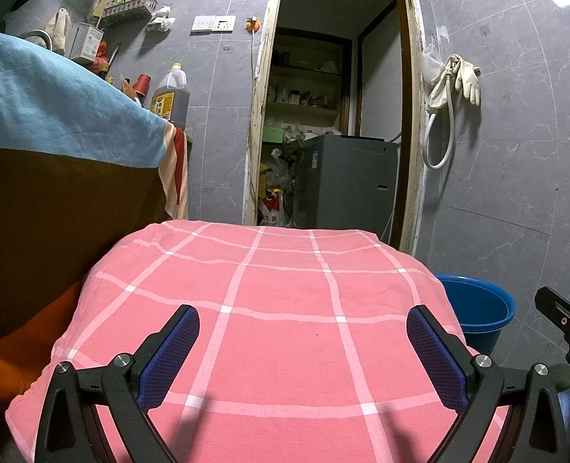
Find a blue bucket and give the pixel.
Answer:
(482, 307)

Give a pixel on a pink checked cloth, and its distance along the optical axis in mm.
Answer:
(282, 294), 246 mm

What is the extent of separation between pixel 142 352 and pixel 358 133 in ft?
7.122

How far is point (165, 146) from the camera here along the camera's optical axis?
51.6 cm

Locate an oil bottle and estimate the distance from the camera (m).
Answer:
(172, 98), 0.609 m

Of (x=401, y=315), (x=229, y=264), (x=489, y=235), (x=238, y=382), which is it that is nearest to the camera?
(x=238, y=382)

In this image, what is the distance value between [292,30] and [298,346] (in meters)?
2.564

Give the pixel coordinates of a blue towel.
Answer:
(57, 110)

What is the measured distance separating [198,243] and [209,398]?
279 millimetres

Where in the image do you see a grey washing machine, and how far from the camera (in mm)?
[348, 182], 1299 mm

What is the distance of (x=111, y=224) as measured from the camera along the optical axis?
1.078ft

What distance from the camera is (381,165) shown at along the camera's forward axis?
1322mm

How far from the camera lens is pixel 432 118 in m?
0.778

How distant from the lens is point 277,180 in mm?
1885

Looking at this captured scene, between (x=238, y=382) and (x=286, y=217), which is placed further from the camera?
(x=286, y=217)

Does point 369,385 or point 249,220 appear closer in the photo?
point 369,385

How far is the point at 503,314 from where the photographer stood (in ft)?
1.089

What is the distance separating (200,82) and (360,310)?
90.9cm

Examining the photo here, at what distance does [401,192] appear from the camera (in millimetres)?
1067

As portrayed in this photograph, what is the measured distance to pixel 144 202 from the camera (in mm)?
467

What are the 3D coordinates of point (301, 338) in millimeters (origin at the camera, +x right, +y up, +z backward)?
(12, -86, -186)

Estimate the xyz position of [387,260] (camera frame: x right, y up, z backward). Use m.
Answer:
(0.150, -0.043, -0.340)
